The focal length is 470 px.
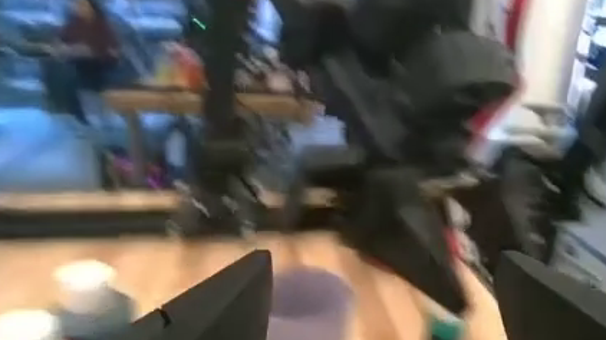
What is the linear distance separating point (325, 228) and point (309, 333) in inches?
17.62

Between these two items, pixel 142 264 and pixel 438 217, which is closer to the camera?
pixel 438 217

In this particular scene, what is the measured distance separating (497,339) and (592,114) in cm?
44.7

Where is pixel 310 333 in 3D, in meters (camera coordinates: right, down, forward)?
(0.006, 0.111, 0.312)

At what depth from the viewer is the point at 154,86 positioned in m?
2.093

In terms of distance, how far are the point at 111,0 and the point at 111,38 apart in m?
0.303

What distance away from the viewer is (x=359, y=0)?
11.53 inches

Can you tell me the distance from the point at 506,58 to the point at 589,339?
22.0cm

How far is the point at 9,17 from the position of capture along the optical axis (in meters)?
4.018

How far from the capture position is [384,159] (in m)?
0.255

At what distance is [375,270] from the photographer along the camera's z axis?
0.634 meters

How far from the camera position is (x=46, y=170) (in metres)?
3.442

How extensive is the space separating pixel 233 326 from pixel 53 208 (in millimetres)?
812

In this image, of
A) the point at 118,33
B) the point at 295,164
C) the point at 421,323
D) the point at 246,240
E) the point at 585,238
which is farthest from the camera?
the point at 118,33

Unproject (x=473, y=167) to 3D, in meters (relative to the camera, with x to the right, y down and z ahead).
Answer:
(0.106, -0.002, 0.280)

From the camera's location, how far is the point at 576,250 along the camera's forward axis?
8.002ft

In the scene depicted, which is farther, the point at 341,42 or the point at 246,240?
the point at 246,240

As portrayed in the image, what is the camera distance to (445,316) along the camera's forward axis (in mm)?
392

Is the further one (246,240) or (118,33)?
(118,33)

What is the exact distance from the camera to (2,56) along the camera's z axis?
4056 mm

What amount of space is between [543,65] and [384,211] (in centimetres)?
406.2

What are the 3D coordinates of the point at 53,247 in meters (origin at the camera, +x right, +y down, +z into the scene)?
(-0.351, 0.111, 0.694)

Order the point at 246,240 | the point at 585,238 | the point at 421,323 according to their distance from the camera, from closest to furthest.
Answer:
the point at 421,323
the point at 246,240
the point at 585,238
